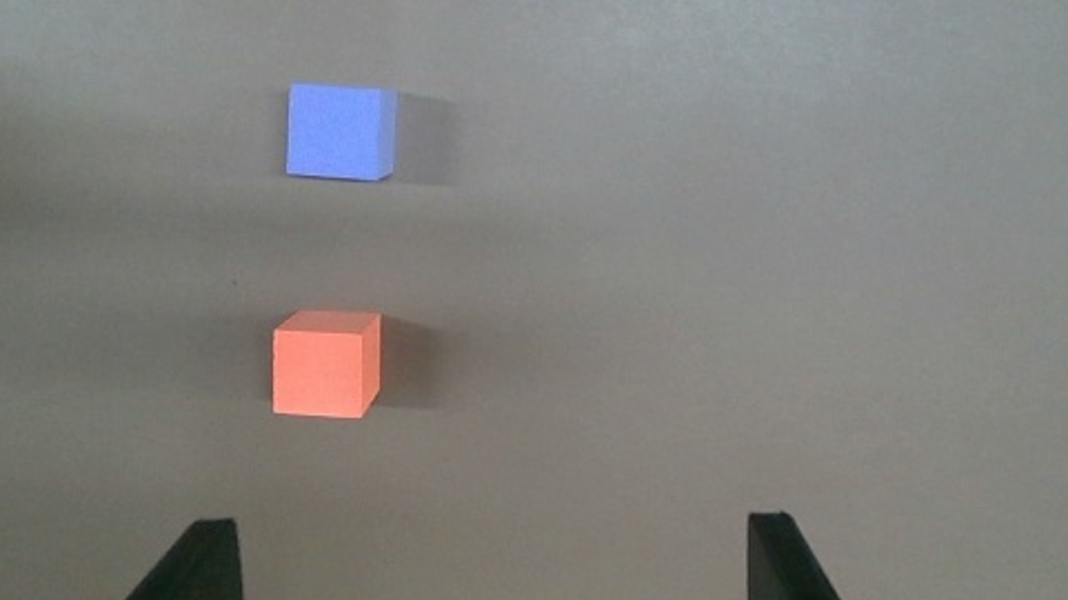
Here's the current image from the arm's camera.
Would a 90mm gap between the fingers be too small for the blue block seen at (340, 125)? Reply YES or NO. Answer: NO
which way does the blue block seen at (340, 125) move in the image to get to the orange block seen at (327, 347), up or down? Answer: down
